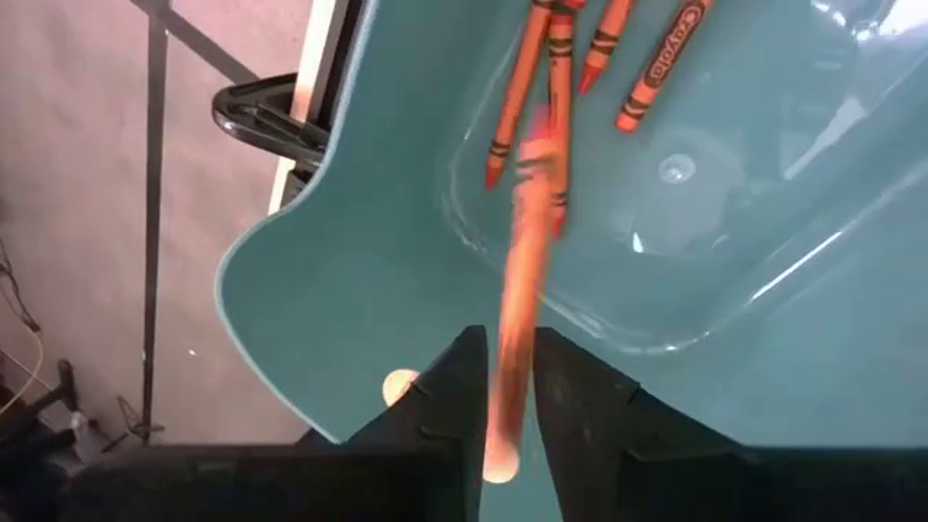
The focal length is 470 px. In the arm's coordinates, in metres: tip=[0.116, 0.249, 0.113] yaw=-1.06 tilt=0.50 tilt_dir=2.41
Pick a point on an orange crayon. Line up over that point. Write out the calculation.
Orange crayon: at (659, 65)
Spot straight below the gripper: (616, 193)
Offset right in the image ~ 0.009 m
Offset up in the image ~ 0.051 m
Image right, in the arm's axes = (cos(yaw), sin(yaw)) = (cos(-1.06), sin(-1.06)) = (0.489, -0.872)
Image up, in the arm's axes = (-sin(yaw), cos(yaw)) = (0.872, 0.489)
Move = offset right * image right + offset up * image up = 0.009 * (0.489, -0.872) + 0.051 * (0.872, 0.489) = (0.049, 0.017) m
Target = tip + move = (0.116, 0.249) + (0.049, 0.017) = (0.165, 0.266) m
Length of the move = sqrt(0.049**2 + 0.017**2) = 0.052 m
Already lined up (within 0.02 m)? 0.052 >= 0.02, so no
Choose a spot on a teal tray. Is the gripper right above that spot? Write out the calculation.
Teal tray: at (740, 270)
Spot straight below the gripper: (616, 193)
Offset right in the image ~ 0.053 m
Offset up in the image ~ -0.025 m
Image right, in the arm's axes = (cos(yaw), sin(yaw)) = (cos(-1.06), sin(-1.06)) = (0.489, -0.872)
Image up, in the arm's axes = (-sin(yaw), cos(yaw)) = (0.872, 0.489)
Move = offset right * image right + offset up * image up = 0.053 * (0.489, -0.872) + (-0.025) * (0.872, 0.489) = (0.004, -0.058) m
Target = tip + move = (0.116, 0.249) + (0.004, -0.058) = (0.120, 0.191) m
Length of the move = sqrt(0.004**2 + (-0.058)**2) = 0.058 m
Lined up (within 0.02 m)? 0.058 >= 0.02, so no
